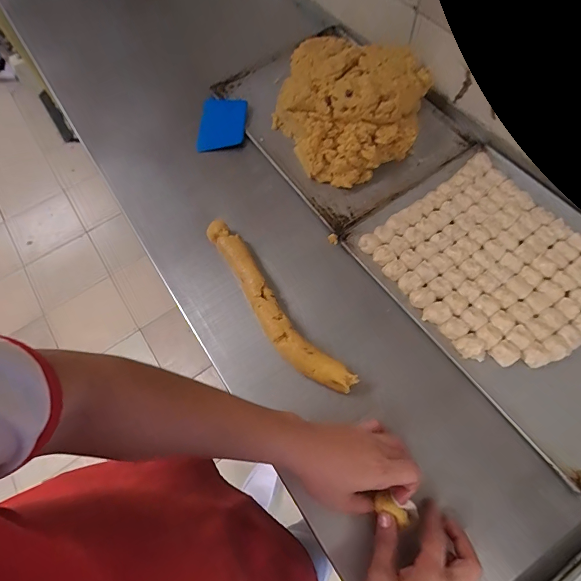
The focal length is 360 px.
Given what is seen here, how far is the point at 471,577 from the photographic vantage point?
0.36m

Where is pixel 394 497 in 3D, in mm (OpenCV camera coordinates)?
(114, 227, 399)

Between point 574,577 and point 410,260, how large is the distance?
404 millimetres

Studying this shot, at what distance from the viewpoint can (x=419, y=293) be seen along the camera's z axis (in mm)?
526

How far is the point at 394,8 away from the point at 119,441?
85.6 centimetres

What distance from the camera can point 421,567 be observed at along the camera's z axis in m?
0.35

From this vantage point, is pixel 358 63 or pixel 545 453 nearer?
pixel 545 453

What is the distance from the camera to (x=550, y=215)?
57.5 centimetres

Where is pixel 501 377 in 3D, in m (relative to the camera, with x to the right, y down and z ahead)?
(0.286, 0.118, 0.491)

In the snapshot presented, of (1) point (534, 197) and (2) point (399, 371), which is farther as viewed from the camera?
(1) point (534, 197)

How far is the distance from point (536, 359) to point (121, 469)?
55.0 cm

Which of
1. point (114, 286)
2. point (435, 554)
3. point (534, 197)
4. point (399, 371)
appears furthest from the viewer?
point (114, 286)

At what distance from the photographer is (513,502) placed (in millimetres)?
432

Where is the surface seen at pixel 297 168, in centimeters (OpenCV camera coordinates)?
(1.2, -22.2, 66.3)

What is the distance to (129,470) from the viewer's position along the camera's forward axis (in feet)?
1.48

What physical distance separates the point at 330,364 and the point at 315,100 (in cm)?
44.8

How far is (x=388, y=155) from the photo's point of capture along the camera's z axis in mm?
649

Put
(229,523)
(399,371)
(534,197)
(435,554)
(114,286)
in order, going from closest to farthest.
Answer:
1. (435,554)
2. (229,523)
3. (399,371)
4. (534,197)
5. (114,286)

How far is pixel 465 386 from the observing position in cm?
49.2

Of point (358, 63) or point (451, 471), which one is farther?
point (358, 63)

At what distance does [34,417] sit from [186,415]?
0.13m

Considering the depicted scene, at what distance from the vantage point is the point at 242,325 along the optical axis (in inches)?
21.36

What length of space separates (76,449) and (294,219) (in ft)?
1.46
